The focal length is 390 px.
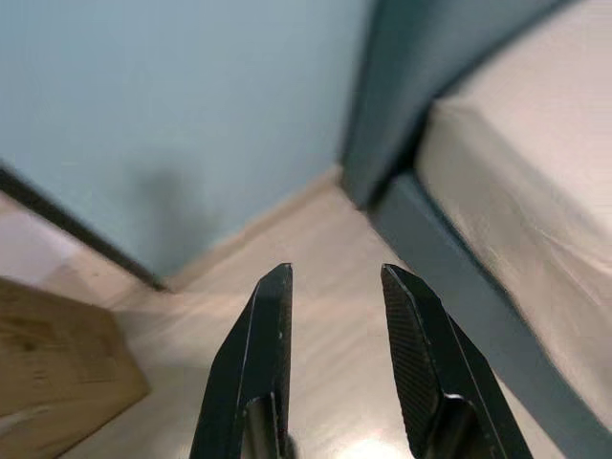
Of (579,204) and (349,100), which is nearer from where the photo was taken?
(579,204)

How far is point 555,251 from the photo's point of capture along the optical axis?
1.451ft

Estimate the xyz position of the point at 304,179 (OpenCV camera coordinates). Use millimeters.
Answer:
(-8, -94, 782)

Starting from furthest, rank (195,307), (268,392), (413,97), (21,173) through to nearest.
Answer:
1. (195,307)
2. (413,97)
3. (21,173)
4. (268,392)

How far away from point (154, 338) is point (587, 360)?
722 millimetres

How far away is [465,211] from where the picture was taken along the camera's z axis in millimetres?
546

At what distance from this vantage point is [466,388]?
68mm

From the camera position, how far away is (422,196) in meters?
0.64

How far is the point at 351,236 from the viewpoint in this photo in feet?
2.79

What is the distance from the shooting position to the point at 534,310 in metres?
0.50

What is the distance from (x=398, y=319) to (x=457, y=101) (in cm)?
44.8

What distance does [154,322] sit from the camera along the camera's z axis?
2.588 ft

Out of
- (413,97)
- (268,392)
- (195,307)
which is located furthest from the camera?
(195,307)

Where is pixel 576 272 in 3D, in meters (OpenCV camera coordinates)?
(0.295, 0.051, 0.429)

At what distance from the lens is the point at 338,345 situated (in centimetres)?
75.6

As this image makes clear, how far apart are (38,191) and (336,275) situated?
0.55 meters

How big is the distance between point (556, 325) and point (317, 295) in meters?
0.42

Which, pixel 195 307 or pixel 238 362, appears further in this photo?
pixel 195 307

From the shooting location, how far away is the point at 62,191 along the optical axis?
16.11 inches

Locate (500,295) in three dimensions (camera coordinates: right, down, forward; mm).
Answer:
(281, 102, 569)

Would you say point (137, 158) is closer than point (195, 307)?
Yes
